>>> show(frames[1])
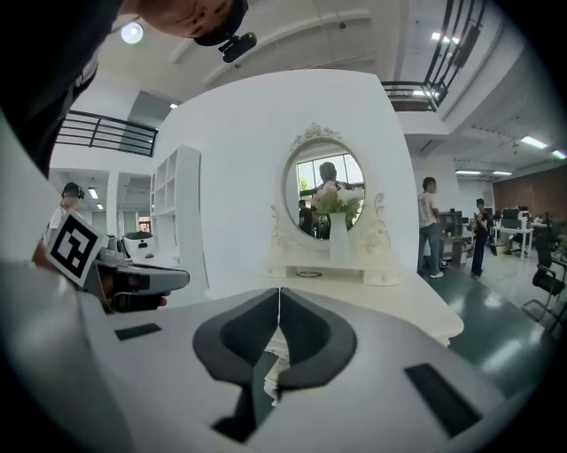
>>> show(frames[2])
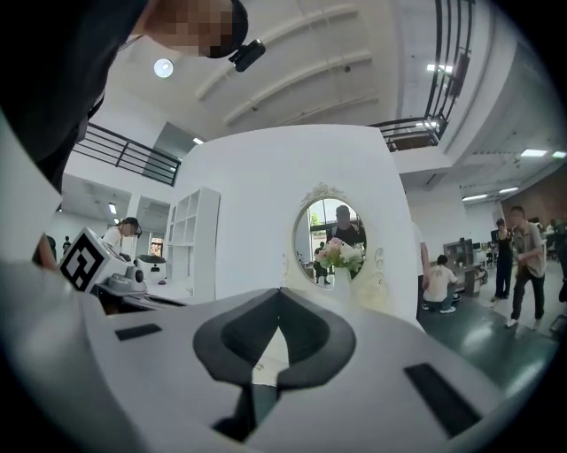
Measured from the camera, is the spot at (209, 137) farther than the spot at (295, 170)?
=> yep
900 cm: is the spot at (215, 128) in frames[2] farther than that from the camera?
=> nope
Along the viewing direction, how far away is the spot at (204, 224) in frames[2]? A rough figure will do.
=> 126 cm from the camera.
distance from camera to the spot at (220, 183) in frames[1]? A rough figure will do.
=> Estimated at 103 cm.
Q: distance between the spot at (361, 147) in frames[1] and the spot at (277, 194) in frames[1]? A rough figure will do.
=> Roughly 53 cm.
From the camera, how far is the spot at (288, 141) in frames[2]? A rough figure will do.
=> Depth: 109 cm.
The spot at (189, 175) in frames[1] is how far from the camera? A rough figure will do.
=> Roughly 109 cm.
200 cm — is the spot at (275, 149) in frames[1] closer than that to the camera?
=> yep
